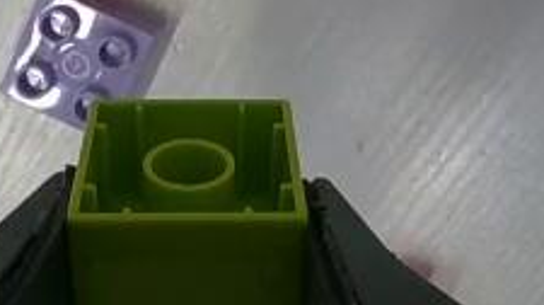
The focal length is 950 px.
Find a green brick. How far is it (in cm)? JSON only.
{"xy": [189, 219], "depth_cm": 12.3}
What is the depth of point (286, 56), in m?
0.258
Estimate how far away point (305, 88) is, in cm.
25.9
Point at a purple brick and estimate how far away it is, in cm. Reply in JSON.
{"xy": [85, 49], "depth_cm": 24.1}
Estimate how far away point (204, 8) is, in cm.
25.6
